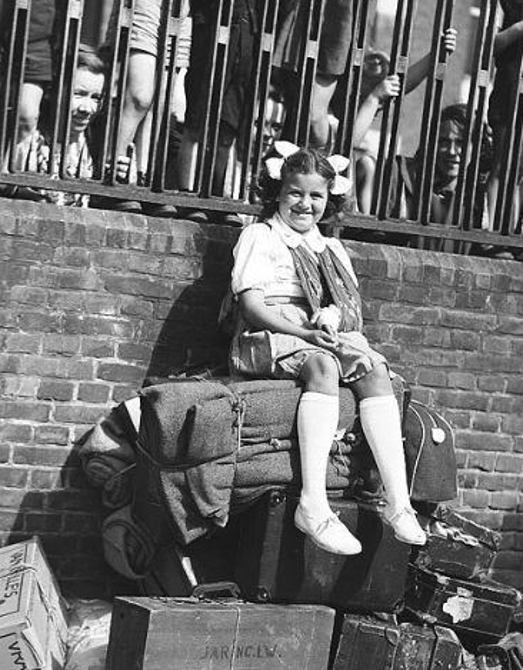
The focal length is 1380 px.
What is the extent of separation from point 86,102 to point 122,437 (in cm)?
236

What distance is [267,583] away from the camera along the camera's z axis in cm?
539

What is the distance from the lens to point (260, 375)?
5.70 meters

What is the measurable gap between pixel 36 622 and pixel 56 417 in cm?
116

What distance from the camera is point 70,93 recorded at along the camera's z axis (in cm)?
625

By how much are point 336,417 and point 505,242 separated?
202 cm

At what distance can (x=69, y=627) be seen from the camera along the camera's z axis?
5.45 meters

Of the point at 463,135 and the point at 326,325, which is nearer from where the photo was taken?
the point at 326,325

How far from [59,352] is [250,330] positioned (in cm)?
85

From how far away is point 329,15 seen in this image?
694cm

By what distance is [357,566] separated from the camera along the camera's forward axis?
18.1 feet

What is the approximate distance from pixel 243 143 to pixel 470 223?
1272mm

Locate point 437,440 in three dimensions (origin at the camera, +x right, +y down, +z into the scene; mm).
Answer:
(751, 451, 5886)

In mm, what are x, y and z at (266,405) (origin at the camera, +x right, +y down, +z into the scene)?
(20, 277, 5450)

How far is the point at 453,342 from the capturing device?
679 cm

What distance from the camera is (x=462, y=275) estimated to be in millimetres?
6824

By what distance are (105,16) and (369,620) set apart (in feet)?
48.2

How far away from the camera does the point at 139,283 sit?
6153 millimetres

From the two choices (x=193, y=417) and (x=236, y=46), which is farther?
(x=236, y=46)

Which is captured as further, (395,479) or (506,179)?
(506,179)

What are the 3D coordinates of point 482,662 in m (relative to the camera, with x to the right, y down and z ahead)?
(0.91, 1.35, 5.65)

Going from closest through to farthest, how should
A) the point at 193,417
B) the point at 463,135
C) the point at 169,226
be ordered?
1. the point at 193,417
2. the point at 169,226
3. the point at 463,135

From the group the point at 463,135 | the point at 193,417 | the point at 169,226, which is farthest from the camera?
the point at 463,135
